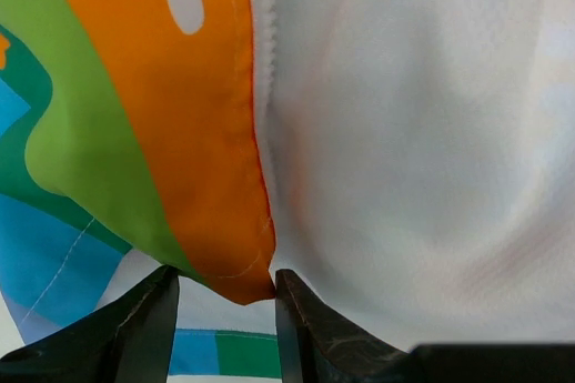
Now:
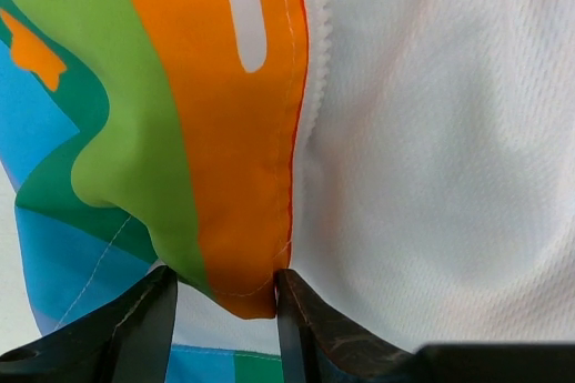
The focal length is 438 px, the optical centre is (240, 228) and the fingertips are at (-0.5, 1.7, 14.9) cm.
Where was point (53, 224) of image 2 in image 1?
[21, 208]
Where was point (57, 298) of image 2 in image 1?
[28, 285]
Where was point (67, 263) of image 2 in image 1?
[36, 249]
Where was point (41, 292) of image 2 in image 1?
[12, 280]
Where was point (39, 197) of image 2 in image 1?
out of view
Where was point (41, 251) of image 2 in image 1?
[10, 238]
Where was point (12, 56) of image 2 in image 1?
out of view
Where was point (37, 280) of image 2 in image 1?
[7, 268]
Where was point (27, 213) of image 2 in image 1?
out of view
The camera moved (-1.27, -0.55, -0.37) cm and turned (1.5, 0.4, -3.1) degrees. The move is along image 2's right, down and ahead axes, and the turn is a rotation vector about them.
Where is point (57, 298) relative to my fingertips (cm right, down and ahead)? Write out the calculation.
In image 1: (28, 285)
Lens distortion: small
With the camera's turn undone = (28, 285) rotated by (-1.5, -0.4, 3.1) degrees = (20, 285)
Parallax in x = 20 - 57 = -37 px
Pixels from centre = 20 - 240 = -220 px
Depth = (focal length · move right - pixels from centre · move ahead) / parallax = (438 · (-1.27) - (-220) · (-0.37)) / (-37) = (-556.26 - 81.4) / (-37) = -637.66 / (-37) = 17.2 cm
Right of the camera = (x - centre x) · depth / focal length = (57 - 240) · 17.2 / 438 = -7.2 cm
Down from the camera = (y - centre y) · depth / focal length = (298 - 228) · 17.2 / 438 = 2.7 cm
From the fingertips = (right, down, depth) - fingertips = (-7.2, 2.7, 17.2) - (-0.5, 1.7, 14.9) = (-6.7, 1.0, 2.3) cm
Would closing now pinch that exact spot? no
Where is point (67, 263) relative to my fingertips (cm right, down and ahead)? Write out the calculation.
In image 1: (36, 249)
Lens distortion: small
With the camera's turn undone = (36, 249) rotated by (-1.5, -0.4, 3.1) degrees = (31, 249)
Parallax in x = 31 - 67 = -36 px
Pixels from centre = 31 - 240 = -209 px
Depth = (focal length · move right - pixels from centre · move ahead) / parallax = (438 · (-1.27) - (-209) · (-0.37)) / (-36) = (-556.26 - 77.33) / (-36) = -633.59 / (-36) = 17.6 cm
Right of the camera = (x - centre x) · depth / focal length = (67 - 240) · 17.6 / 438 = -7.0 cm
Down from the camera = (y - centre y) · depth / focal length = (263 - 228) · 17.6 / 438 = 1.4 cm
From the fingertips = (right, down, depth) - fingertips = (-7.0, 1.4, 17.6) - (-0.5, 1.7, 14.9) = (-6.5, -0.3, 2.7) cm
Would closing now pinch that exact spot? no
